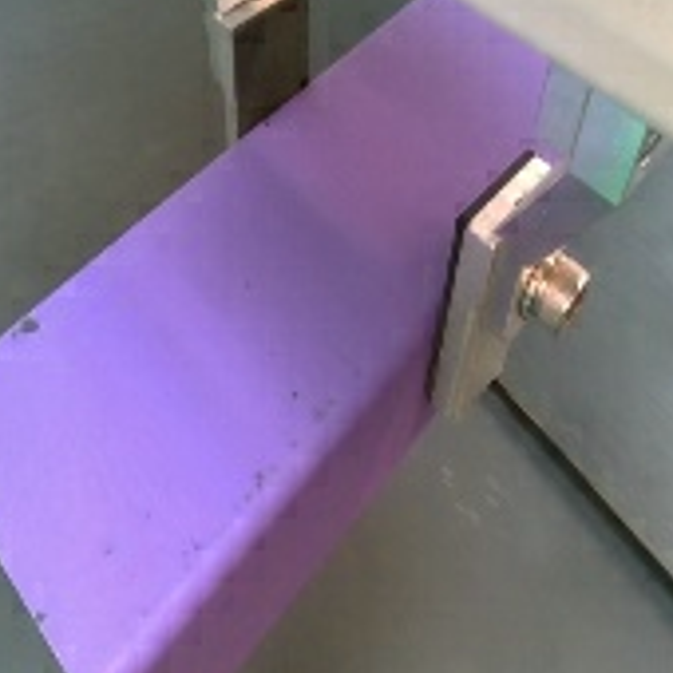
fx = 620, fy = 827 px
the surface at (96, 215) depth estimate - 31 centimeters.
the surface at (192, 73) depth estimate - 33 centimeters.
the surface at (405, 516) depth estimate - 31 centimeters.
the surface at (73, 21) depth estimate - 30 centimeters.
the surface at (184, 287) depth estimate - 13 centimeters.
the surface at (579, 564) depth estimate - 31 centimeters.
